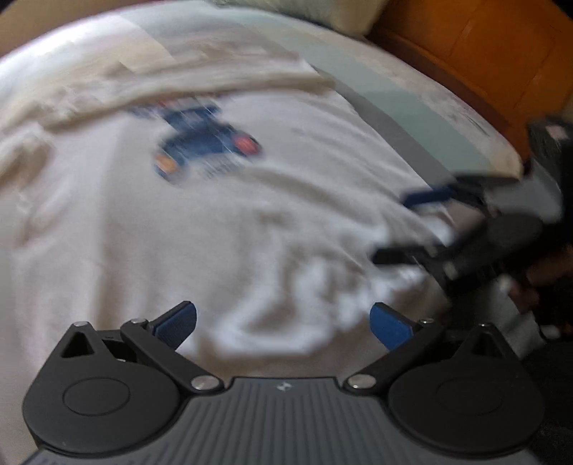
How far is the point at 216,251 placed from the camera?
18.5cm

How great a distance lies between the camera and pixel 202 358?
5.67 inches

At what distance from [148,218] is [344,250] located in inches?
6.12

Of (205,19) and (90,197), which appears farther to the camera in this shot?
(205,19)

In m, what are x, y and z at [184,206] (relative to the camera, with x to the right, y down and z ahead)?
(-0.079, -0.028, 0.199)

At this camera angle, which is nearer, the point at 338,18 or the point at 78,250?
the point at 78,250

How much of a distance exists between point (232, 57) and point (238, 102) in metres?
0.158

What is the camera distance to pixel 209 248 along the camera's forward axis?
0.605 feet

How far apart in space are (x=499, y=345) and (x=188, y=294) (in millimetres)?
169

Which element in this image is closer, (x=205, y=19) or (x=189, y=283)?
(x=189, y=283)

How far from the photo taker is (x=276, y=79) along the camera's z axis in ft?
1.078

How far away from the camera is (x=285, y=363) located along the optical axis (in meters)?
0.153

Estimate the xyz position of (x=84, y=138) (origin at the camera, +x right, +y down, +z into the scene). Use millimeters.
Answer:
(-222, -114, 219)

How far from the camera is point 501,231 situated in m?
0.123

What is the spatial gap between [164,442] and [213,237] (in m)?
0.160

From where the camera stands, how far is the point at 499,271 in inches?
5.02

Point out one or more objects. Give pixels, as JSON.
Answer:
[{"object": "wooden headboard", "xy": [483, 53]}]

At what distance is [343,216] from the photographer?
22.7 cm
